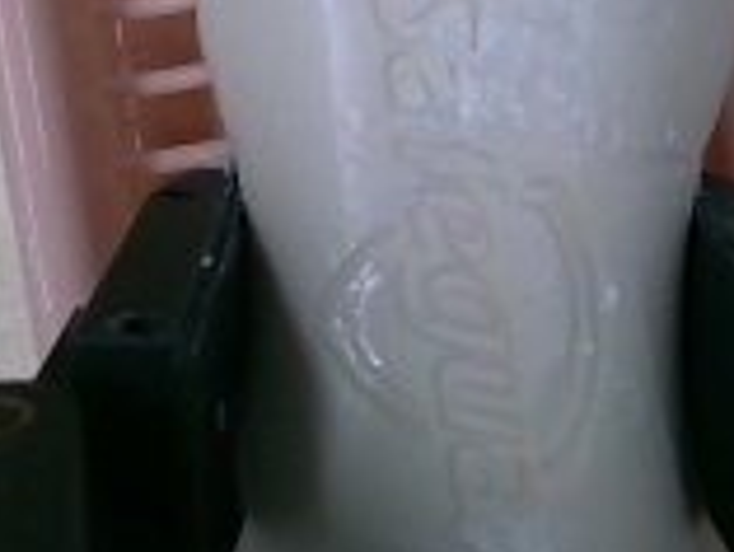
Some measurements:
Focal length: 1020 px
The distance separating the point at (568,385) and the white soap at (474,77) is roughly 2.4 centimetres.
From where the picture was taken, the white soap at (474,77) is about 7.6 centimetres away.
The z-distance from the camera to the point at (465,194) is 7.7 centimetres.
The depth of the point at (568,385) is 7.8 centimetres.
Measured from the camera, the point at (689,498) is 8.4 centimetres away.
